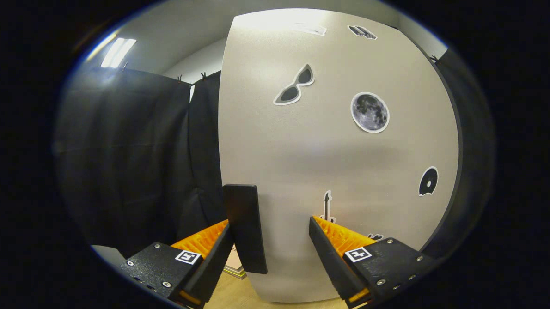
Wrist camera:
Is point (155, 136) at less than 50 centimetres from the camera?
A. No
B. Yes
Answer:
A.
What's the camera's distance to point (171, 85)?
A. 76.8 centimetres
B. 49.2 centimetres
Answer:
A.
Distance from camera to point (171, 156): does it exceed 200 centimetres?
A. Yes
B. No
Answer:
B.
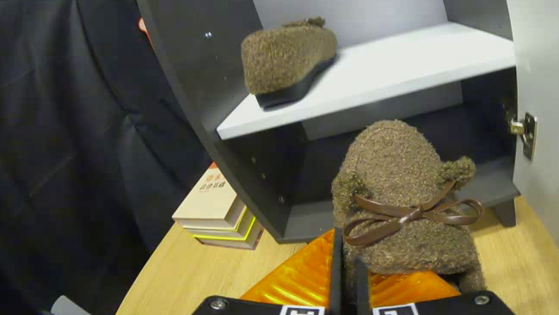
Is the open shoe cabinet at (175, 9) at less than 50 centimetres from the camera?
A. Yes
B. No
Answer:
A.
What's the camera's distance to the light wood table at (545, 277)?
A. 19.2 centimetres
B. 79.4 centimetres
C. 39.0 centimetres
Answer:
A.
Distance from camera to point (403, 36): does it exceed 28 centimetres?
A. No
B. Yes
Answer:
B.
